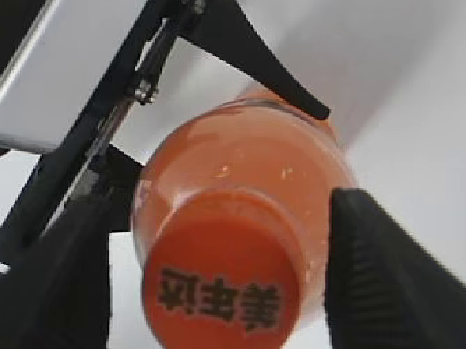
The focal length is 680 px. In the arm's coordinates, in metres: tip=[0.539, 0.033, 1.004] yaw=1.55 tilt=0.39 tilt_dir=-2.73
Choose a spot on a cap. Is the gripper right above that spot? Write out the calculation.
Cap: at (222, 303)
Going straight down, the gripper lands at: (220, 244)
Offset right in the image ≈ 0.001 m
Offset up in the image ≈ -0.009 m
Image right, in the arm's axes = (cos(yaw), sin(yaw)) = (cos(1.55), sin(1.55)) = (0.021, 1.000)
Image up, in the arm's axes = (-sin(yaw), cos(yaw)) = (-1.000, 0.021)
Move = offset right × image right + offset up × image up = 0.001 × (0.021, 1.000) + (-0.009) × (-1.000, 0.021) = (0.009, 0.001) m
Target = tip + move = (0.539, 0.033) + (0.009, 0.001) = (0.548, 0.034) m
Distance to move = √(0.009² + 0.001²) = 0.009 m
Lined up (within 0.02 m)? 0.009 < 0.02, so yes
